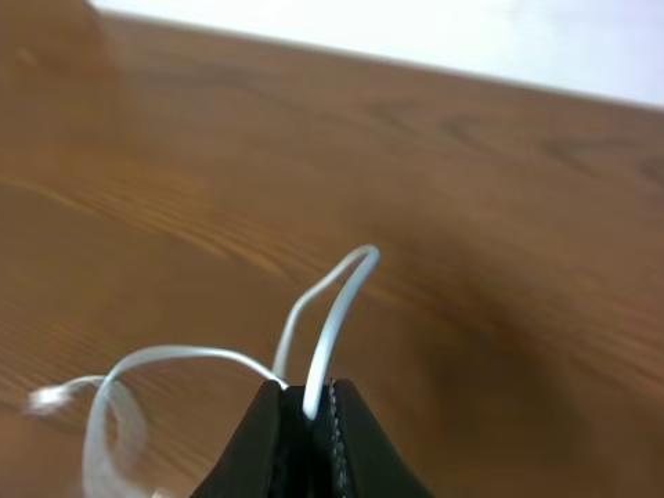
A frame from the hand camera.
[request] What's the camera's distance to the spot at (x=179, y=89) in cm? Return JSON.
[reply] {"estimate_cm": 56.6}
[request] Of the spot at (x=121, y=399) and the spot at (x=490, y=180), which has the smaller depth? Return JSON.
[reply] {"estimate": "spot at (x=121, y=399)"}
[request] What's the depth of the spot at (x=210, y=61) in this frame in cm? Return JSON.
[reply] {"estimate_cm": 59.8}
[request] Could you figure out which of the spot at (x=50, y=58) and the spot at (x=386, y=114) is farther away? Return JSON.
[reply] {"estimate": "spot at (x=50, y=58)"}
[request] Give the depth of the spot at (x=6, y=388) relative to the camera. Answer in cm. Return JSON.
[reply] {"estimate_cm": 34.8}
